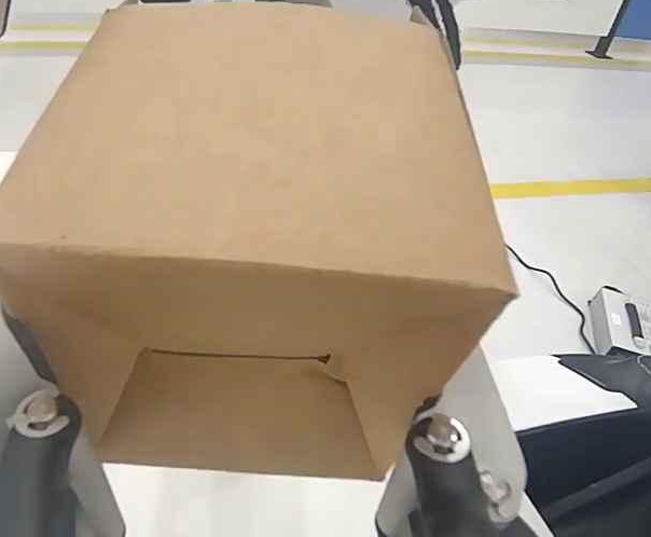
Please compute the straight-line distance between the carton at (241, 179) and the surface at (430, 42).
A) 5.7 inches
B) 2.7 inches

B)

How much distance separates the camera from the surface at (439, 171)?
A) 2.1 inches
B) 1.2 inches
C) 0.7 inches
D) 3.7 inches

D)

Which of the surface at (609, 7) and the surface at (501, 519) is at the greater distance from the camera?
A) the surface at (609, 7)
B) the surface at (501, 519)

A)

